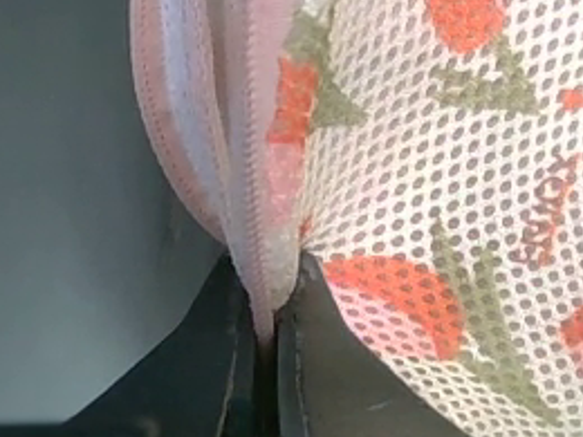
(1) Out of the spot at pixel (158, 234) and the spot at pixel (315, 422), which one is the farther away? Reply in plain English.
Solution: The spot at pixel (158, 234) is more distant.
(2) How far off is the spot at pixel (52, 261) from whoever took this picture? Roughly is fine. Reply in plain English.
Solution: I'd say 17 centimetres.
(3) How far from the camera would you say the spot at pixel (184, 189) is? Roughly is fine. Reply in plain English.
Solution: Maybe 14 centimetres.
